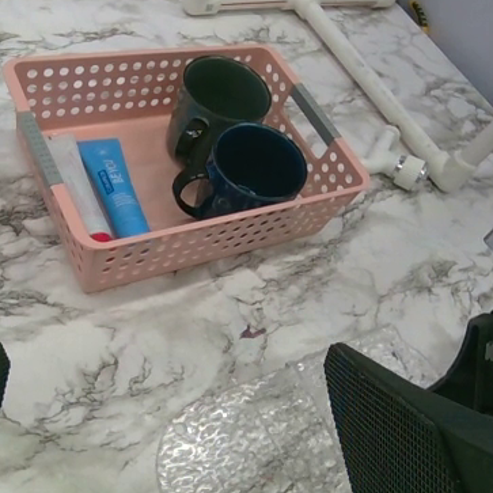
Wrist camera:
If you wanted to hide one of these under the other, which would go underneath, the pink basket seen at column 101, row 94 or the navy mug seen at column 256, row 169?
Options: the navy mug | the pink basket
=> the navy mug
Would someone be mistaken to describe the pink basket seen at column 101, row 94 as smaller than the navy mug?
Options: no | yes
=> yes
